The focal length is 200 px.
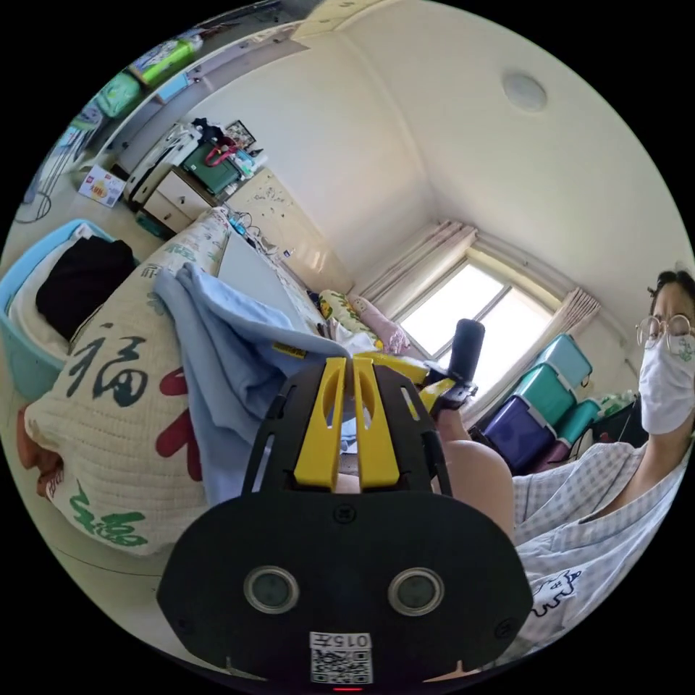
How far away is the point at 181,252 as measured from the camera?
0.36 meters

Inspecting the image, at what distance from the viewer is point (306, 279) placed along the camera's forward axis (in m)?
2.56

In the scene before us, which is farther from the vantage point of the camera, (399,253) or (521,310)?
(399,253)

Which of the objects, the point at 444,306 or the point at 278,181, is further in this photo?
the point at 444,306

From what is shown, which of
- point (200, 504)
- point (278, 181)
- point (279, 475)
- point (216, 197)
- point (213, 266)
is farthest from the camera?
point (278, 181)

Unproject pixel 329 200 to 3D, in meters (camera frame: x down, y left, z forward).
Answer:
(-1.862, 0.274, 2.026)

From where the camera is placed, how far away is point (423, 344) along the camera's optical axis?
96.14 inches

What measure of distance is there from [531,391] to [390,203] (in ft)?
9.14

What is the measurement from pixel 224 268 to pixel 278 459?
0.63m

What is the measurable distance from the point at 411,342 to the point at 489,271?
1.64m

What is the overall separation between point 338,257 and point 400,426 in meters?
2.92

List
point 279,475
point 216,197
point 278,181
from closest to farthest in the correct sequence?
point 279,475, point 216,197, point 278,181

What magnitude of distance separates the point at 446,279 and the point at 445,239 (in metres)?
0.63

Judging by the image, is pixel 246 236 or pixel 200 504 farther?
pixel 246 236

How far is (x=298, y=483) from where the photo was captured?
0.06 metres

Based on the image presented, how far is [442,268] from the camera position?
249.9 cm

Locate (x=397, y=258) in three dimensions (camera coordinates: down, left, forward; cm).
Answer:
(-142.6, -66.8, 276.0)

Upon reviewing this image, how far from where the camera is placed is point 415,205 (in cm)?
253.0

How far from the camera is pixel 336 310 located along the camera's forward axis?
2.00 meters

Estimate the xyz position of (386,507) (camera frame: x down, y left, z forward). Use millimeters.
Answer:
(42, -10, 47)

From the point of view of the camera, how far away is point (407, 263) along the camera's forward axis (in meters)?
2.60

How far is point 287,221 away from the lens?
193.8 centimetres

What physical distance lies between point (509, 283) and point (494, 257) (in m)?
0.42
